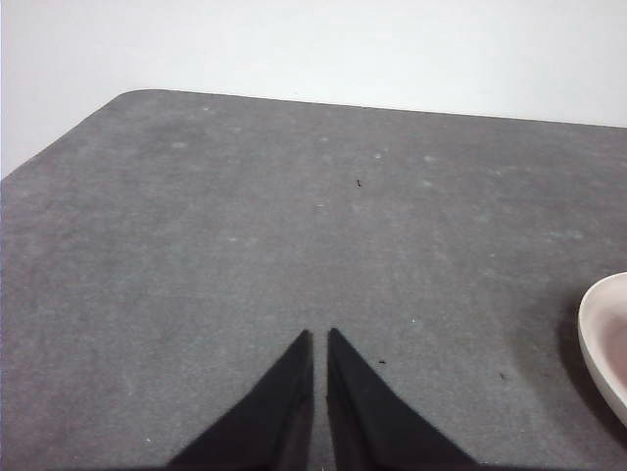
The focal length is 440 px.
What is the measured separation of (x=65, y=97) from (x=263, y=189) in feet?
1.510

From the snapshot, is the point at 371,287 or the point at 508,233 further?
the point at 508,233

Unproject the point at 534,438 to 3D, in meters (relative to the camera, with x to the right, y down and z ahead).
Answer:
(0.114, 0.108, 0.238)

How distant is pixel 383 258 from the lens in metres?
0.366

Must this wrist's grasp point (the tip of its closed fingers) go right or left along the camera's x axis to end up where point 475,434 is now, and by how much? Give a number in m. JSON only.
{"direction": "right", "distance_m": 0.081}

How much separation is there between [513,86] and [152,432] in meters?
0.696

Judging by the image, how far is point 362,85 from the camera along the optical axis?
0.699 metres

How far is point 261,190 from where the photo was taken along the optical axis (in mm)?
447

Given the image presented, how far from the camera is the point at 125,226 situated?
1.230 feet

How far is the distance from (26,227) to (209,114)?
12.65 inches

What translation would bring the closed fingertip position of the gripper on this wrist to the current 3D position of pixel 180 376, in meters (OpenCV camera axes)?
(-0.080, 0.050, 0.130)

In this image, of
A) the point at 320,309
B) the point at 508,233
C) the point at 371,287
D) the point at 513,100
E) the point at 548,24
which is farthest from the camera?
the point at 513,100

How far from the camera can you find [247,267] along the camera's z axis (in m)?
0.341

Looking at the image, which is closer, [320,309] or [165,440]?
[165,440]

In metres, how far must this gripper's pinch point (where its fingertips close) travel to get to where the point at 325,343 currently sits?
0.164

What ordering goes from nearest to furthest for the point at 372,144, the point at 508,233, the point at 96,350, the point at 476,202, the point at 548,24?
the point at 96,350 → the point at 508,233 → the point at 476,202 → the point at 372,144 → the point at 548,24

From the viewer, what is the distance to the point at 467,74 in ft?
2.258

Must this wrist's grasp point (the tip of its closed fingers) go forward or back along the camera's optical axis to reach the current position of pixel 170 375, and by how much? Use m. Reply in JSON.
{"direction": "forward", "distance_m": 0.130}

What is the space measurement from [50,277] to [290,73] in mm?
489

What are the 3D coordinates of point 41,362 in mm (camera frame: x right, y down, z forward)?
(-158, 72, 253)

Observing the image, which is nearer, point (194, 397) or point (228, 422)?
point (228, 422)

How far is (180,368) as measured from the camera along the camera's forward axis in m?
0.258

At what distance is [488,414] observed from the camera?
0.248m

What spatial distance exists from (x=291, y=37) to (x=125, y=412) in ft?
1.901

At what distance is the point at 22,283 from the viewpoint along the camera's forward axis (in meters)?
0.307

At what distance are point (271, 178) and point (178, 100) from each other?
28.8 cm

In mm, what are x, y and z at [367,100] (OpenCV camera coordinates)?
(75, -216, 711)
